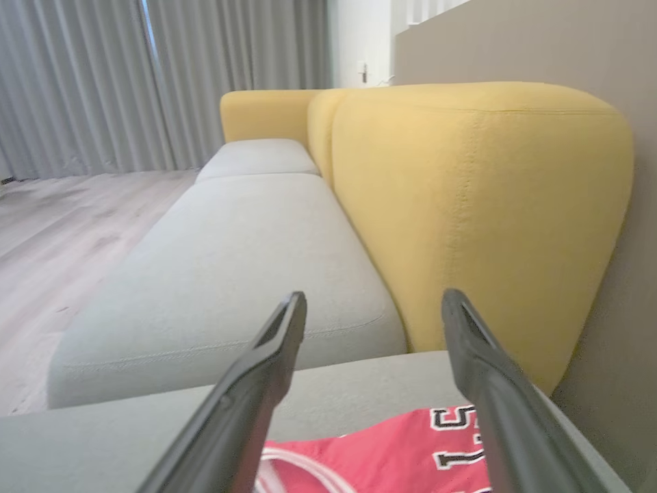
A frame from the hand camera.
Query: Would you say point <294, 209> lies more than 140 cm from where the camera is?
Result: No.
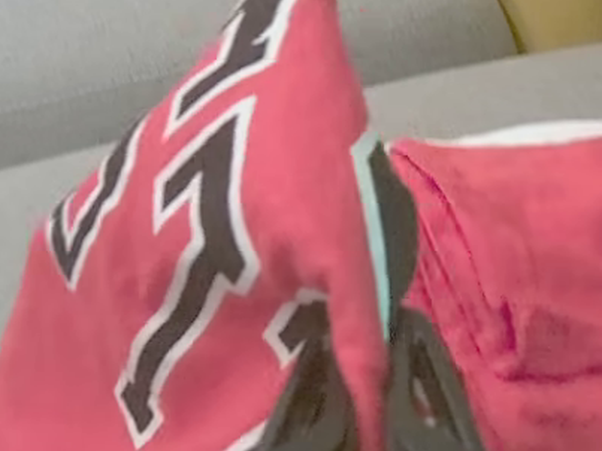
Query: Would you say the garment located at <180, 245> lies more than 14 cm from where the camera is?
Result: No.
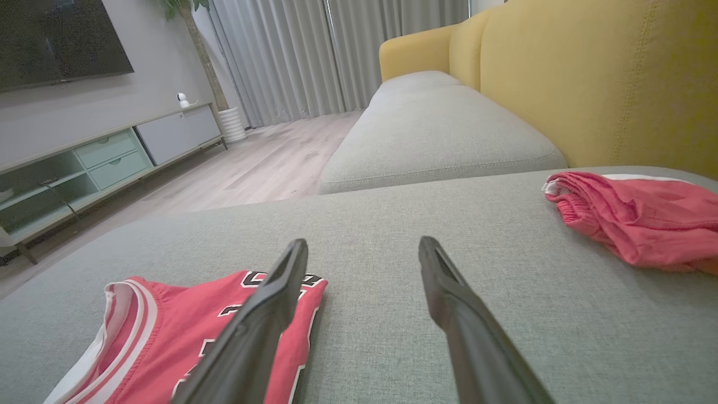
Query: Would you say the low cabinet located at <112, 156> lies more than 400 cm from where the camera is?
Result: No.
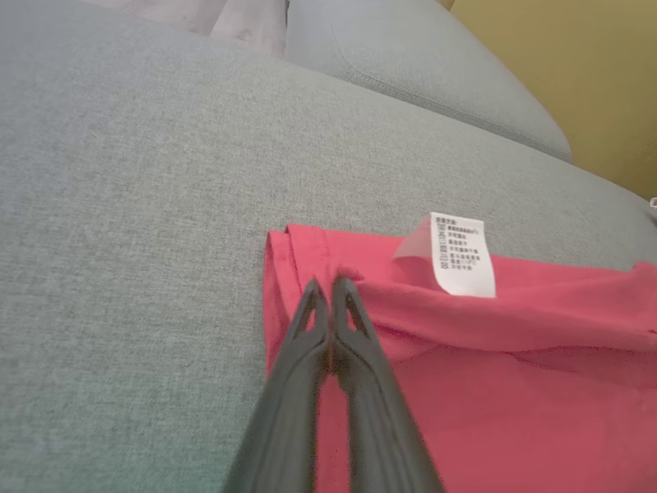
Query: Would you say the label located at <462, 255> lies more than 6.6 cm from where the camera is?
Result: Yes.
